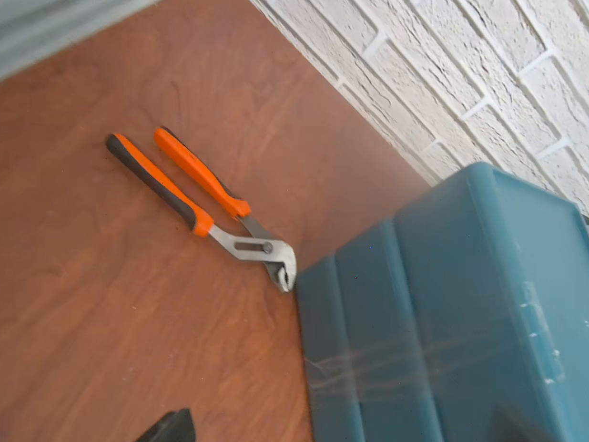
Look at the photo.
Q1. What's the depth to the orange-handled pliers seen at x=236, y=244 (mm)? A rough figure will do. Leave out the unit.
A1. 331

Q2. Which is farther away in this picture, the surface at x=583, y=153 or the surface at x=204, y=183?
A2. surface at x=583, y=153

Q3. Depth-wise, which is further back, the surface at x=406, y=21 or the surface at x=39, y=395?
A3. surface at x=406, y=21

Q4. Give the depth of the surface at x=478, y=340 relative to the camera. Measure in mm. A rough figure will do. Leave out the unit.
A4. 180

